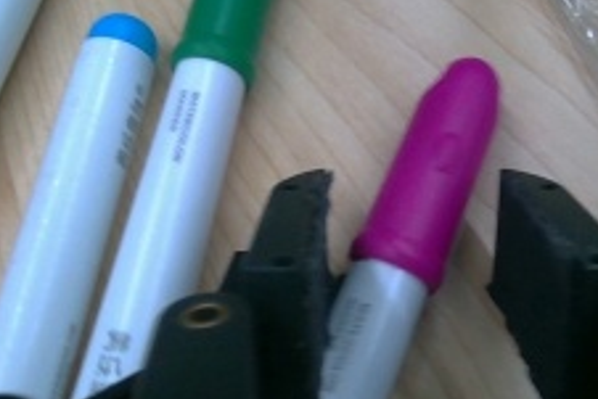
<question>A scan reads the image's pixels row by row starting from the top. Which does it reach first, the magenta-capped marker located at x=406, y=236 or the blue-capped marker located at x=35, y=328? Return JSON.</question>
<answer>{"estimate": "the magenta-capped marker"}</answer>
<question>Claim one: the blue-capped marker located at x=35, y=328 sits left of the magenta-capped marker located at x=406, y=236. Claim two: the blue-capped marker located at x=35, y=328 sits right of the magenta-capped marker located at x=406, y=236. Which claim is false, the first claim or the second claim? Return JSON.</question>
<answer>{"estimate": "the second claim"}</answer>
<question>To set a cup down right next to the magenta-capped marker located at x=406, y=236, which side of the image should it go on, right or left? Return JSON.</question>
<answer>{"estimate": "right"}</answer>
